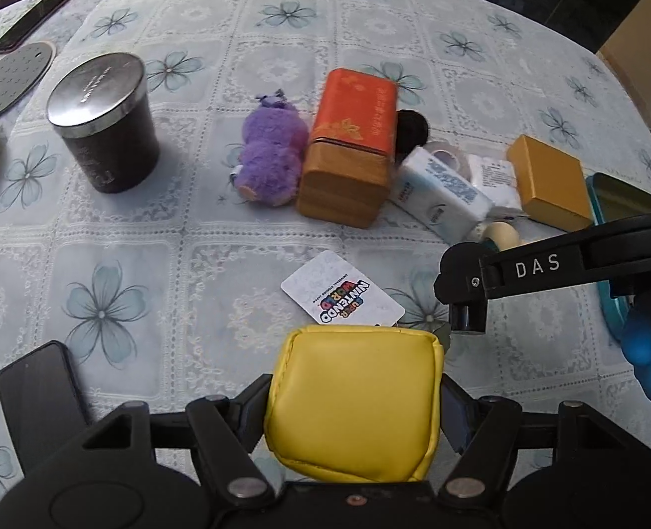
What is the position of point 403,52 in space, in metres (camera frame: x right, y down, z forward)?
(0.094, -0.278, 0.420)

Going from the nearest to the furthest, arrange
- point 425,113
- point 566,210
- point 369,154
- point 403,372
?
point 403,372 → point 369,154 → point 566,210 → point 425,113

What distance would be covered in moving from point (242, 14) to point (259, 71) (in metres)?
0.139

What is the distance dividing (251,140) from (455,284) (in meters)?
0.194

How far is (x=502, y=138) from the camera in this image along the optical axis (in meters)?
0.386

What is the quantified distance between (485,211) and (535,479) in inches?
9.71

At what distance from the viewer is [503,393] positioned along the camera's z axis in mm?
269

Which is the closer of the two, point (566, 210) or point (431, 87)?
point (566, 210)

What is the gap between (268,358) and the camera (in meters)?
0.255

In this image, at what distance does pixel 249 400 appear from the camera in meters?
0.116

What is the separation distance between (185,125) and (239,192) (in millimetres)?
113

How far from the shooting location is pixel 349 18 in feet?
1.431

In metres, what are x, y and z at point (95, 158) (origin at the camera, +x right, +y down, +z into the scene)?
(-0.177, -0.083, 0.237)

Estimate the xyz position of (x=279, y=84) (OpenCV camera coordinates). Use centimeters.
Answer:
(-5.1, -19.0, 35.9)

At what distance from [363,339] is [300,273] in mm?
154

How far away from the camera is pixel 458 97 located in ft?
1.312

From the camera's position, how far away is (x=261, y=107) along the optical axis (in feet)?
0.957

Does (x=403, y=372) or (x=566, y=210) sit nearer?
(x=403, y=372)

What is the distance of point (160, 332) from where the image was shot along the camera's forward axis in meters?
0.250

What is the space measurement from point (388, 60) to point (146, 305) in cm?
38.0

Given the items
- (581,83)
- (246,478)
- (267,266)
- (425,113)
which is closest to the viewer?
(246,478)

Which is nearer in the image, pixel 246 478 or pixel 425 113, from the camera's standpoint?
pixel 246 478

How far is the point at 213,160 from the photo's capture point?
12.25 inches
